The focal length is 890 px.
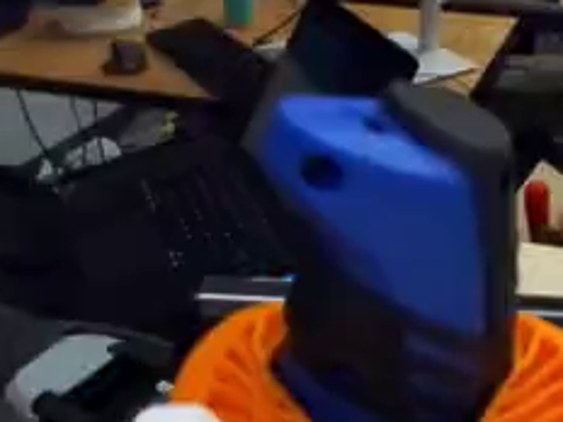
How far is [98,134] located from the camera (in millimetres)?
2835

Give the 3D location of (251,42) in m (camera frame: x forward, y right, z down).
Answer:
(1.689, -0.052, -0.310)

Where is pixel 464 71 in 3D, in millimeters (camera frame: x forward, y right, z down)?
(1508, 313, -237)

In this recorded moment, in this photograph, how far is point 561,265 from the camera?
31.47 inches

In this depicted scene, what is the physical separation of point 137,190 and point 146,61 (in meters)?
0.614

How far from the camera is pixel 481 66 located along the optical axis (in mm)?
1524

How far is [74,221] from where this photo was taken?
101.5 centimetres

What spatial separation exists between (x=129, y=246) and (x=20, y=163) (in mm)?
1800

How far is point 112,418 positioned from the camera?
0.385m

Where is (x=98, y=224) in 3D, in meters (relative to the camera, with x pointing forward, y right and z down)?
(1.005, -0.199, 0.016)

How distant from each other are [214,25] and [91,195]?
0.811m

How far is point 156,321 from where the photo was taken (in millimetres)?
857

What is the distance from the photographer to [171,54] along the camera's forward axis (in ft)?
5.318

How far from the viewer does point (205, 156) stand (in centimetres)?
108.2

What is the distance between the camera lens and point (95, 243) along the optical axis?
97.8cm
